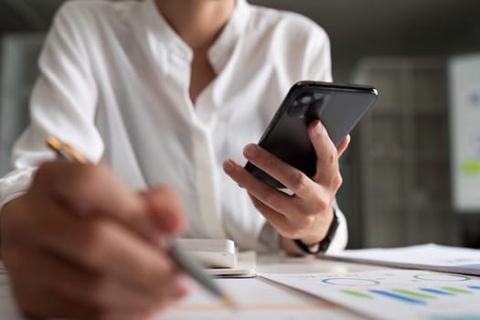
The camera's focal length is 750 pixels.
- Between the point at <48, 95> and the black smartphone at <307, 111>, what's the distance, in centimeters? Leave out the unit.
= 38.6
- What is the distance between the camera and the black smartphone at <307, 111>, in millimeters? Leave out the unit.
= 635
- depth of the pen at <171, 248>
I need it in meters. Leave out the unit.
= 0.395
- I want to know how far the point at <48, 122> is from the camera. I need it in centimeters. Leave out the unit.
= 86.3
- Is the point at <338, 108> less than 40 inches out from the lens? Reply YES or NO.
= YES
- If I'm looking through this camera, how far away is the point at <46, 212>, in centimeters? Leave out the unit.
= 39.4
